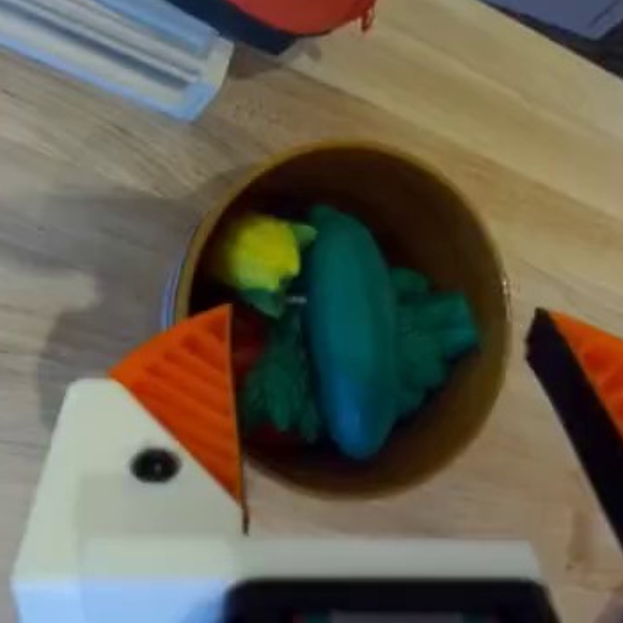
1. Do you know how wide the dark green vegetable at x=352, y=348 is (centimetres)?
Around 3.1 cm across.
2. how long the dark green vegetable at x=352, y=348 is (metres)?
I'd put the dark green vegetable at x=352, y=348 at 0.093 m.
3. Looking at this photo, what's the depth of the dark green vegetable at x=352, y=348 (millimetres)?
It's about 229 mm away.
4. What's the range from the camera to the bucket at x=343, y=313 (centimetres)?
Roughly 23.1 cm from the viewpoint.
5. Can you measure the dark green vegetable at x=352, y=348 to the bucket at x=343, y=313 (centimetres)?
Looks like 1.3 cm.
